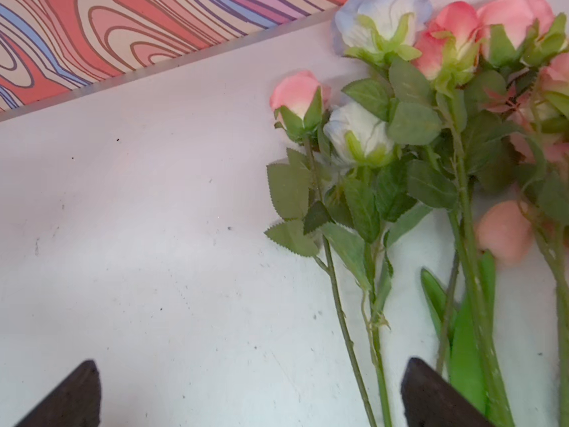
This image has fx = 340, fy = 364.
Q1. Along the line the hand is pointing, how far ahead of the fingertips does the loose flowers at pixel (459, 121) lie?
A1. It's 194 mm.

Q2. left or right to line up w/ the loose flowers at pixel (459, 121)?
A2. The answer is right.

